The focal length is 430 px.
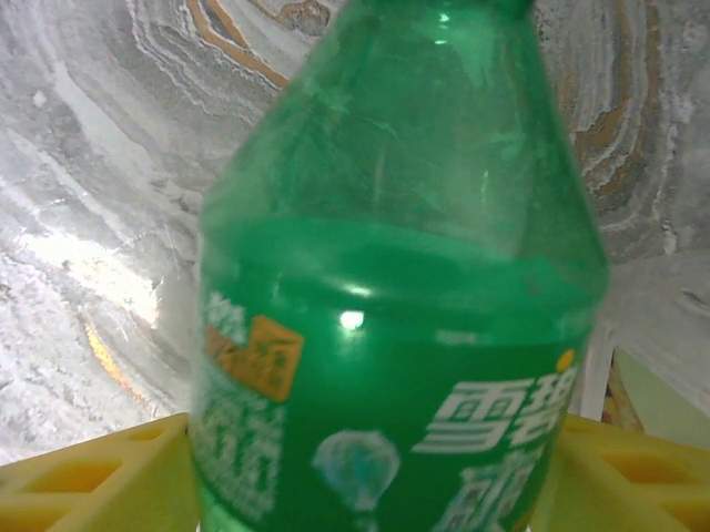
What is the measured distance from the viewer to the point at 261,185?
87 millimetres

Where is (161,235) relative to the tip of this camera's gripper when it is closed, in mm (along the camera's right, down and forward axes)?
(-45, -42, 4)

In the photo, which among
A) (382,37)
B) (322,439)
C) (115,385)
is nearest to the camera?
(322,439)

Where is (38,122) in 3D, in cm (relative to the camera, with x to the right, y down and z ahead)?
(-6.5, -3.0, 8.8)

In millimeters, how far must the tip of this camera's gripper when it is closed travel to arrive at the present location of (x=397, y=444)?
43

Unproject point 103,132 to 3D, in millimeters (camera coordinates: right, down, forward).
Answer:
(-53, -28, 90)

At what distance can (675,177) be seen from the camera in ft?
0.35

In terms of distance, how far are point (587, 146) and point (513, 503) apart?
3.19 inches

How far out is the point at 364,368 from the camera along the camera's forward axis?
51mm

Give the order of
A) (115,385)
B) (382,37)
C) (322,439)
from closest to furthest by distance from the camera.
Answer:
1. (322,439)
2. (382,37)
3. (115,385)

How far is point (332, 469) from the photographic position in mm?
54

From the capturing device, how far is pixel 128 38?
8.6 cm

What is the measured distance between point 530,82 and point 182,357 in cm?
10.2

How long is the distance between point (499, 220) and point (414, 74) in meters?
0.04

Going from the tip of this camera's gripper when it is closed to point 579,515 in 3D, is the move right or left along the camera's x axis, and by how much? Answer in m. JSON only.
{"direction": "right", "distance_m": 0.033}

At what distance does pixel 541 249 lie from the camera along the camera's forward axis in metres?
0.10

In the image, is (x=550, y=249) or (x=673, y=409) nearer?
(x=550, y=249)

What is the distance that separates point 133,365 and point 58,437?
29 mm

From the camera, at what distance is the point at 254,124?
0.304ft

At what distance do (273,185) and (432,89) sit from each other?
0.122ft

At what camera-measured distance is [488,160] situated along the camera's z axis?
0.09 m

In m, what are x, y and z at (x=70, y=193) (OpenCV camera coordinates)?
(-0.062, -0.016, 0.093)

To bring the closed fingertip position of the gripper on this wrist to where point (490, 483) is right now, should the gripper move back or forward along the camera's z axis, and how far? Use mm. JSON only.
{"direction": "back", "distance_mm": 36}

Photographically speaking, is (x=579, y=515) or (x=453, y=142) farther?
(x=453, y=142)

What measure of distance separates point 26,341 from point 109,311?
0.02 metres

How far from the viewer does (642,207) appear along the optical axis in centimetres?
10.8

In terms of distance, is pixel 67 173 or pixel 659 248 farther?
pixel 659 248
